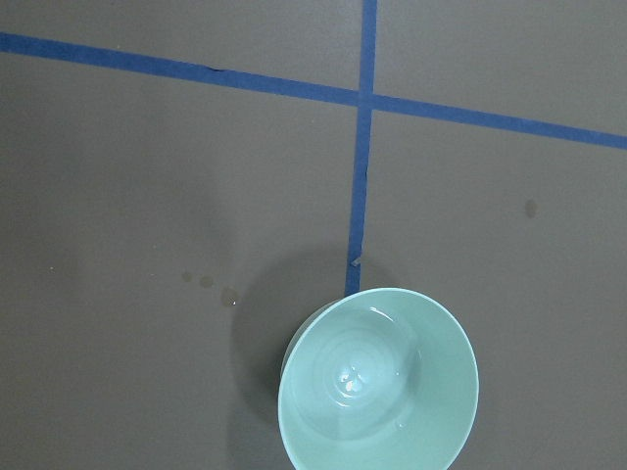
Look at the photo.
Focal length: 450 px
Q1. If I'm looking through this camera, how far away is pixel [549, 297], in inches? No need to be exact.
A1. 13

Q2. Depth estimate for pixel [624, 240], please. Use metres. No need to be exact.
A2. 0.36

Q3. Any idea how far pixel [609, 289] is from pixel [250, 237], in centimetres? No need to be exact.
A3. 28

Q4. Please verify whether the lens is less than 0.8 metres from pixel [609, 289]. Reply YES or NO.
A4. YES

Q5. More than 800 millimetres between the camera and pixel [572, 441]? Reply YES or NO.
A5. NO

